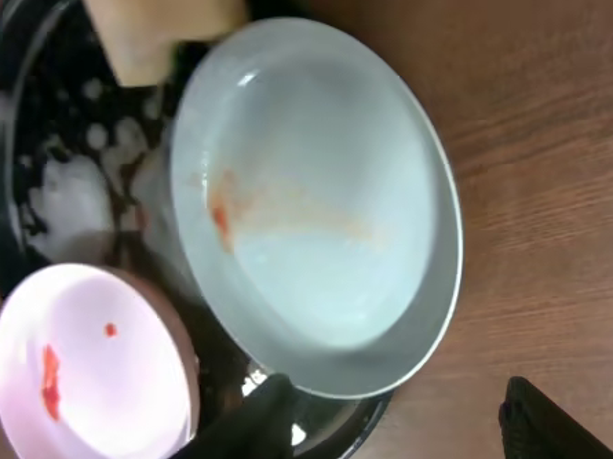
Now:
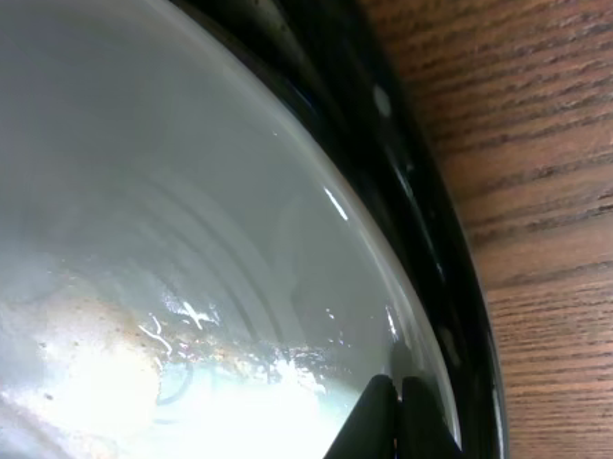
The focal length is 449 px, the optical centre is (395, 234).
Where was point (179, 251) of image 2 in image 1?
[294, 186]
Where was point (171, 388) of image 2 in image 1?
[280, 256]
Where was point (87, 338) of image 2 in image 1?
[246, 233]
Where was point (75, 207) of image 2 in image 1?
[256, 169]
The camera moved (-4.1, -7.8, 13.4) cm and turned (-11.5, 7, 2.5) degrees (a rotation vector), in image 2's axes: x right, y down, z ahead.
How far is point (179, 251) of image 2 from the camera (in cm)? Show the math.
In image 1: (294, 186)
Lens distortion: small
Corrected for the turn = (294, 186) rotated by (11.5, -7, -2.5) degrees = (224, 94)
Disparity in y = 94 − 251 = -157 px
Pixels from centre = 94 − 234 = -140 px
Depth = (focal length × move down − pixels from centre × move ahead) ÷ disparity = (449 × (-7.8) − (-140) × 13.4) ÷ (-157) = (-3502.2 − (-1876)) ÷ (-157) = -1626.2 ÷ (-157) = 10.4 cm
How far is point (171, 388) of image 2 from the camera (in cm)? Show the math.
In image 1: (280, 256)
Lens distortion: small
Corrected for the turn = (280, 256) rotated by (11.5, -7, -2.5) degrees = (217, 171)
Disparity in y = 171 − 388 = -217 px
Pixels from centre = 171 − 234 = -63 px
Depth = (focal length × move down − pixels from centre × move ahead) ÷ disparity = (449 × (-7.8) − (-63) × 13.4) ÷ (-217) = (-3502.2 − (-844.2)) ÷ (-217) = -2658 ÷ (-217) = 12.2 cm
